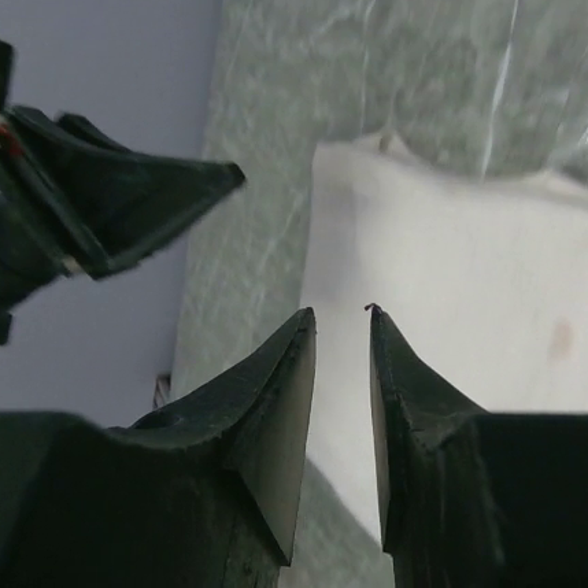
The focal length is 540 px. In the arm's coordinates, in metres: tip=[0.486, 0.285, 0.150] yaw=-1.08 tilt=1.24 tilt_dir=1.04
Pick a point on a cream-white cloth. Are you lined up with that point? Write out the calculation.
Cream-white cloth: at (536, 289)
Where the gripper would land if lowered straight down: (584, 314)
Gap right in the image ≈ -0.022 m
Gap up in the image ≈ 0.010 m
Image right, in the arm's axes = (cos(yaw), sin(yaw)) = (cos(-1.08), sin(-1.08)) = (0.471, -0.882)
Image up, in the arm's axes = (-sin(yaw), cos(yaw)) = (0.882, 0.471)
Move = gap right × image right + gap up × image up = -0.022 × (0.471, -0.882) + 0.010 × (0.882, 0.471) = (-0.002, 0.024) m
New position = tip + move = (0.486, 0.285) + (-0.002, 0.024) = (0.484, 0.309) m
Distance to move = √((-0.002)² + 0.024²) = 0.024 m
Lined up (within 0.02 m)? 0.024 ≥ 0.02, so no
